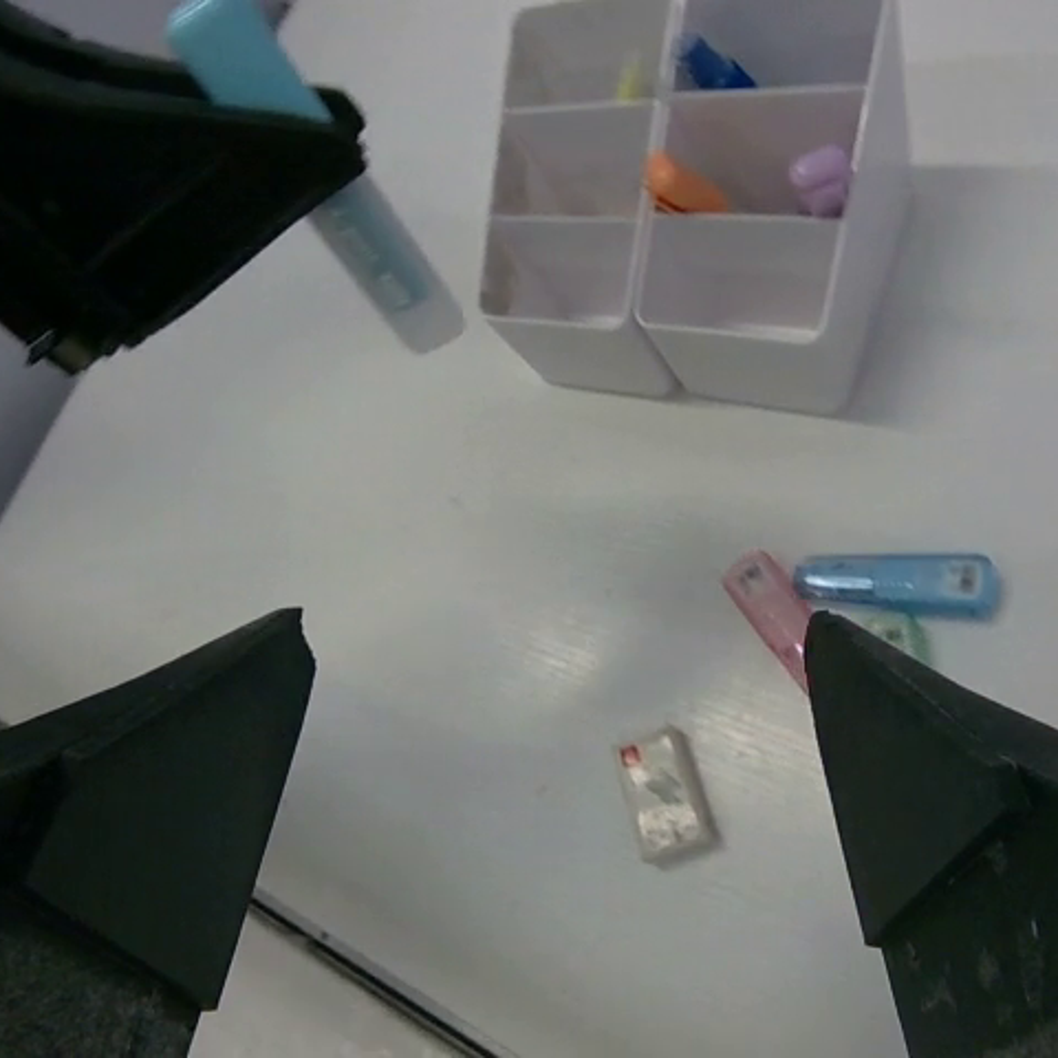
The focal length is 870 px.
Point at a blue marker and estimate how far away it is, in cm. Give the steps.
Pixel: (924, 585)
Opposite edges: (796, 586), (999, 586)
Apparent size = 999 - 796 = 203 px
Actual size ~ 8.5 cm
Distance from the camera = focal length * actual size / apparent size = 870 * 8.5 / 203 = 36.4 cm
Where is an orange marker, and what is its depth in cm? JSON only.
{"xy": [679, 188], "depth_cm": 39.0}
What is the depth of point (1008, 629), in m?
0.36
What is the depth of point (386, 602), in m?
0.50
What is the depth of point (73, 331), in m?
0.23
